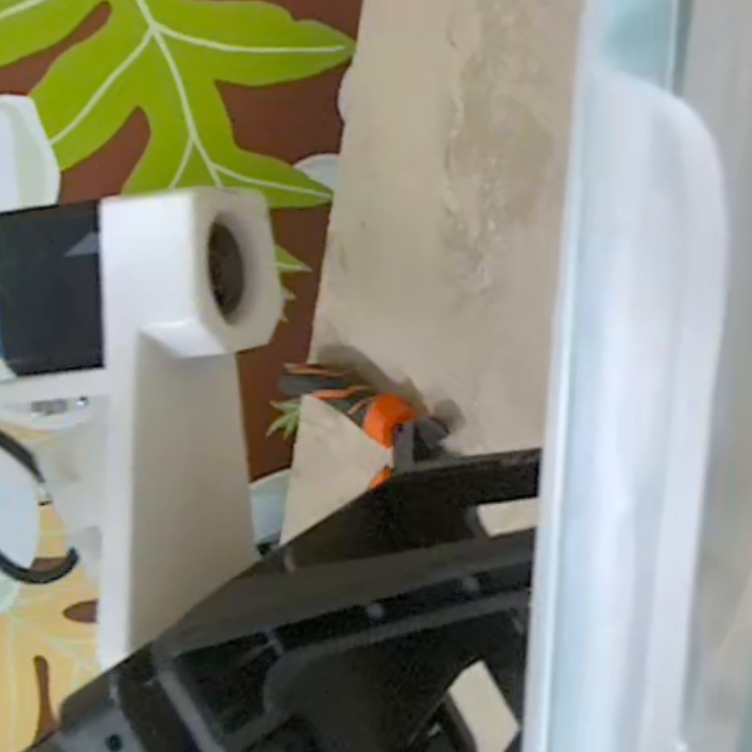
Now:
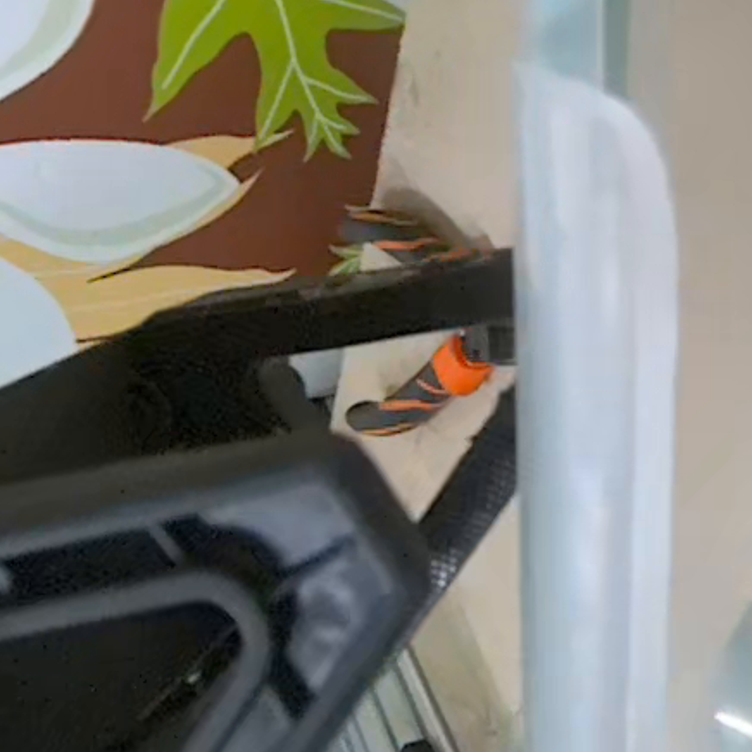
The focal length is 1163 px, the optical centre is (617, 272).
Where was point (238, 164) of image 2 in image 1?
hidden
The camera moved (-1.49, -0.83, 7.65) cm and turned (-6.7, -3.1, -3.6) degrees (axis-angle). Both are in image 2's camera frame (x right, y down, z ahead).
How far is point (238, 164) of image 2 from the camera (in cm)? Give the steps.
Match in image 1: hidden, so can't triangulate
Depth by eye ≈ 56.3 cm
